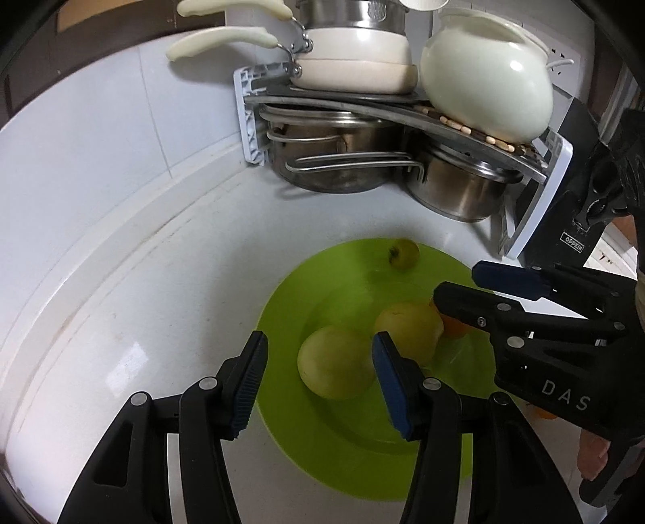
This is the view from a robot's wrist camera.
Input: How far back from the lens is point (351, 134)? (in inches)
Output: 9.7 inches
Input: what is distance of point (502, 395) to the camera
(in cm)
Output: 6.1 centimeters
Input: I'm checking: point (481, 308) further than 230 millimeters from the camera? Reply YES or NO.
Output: NO
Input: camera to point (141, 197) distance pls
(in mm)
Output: 244 millimeters
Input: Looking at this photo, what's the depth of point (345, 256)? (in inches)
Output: 8.8 inches
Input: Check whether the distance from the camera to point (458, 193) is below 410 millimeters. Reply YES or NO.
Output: YES
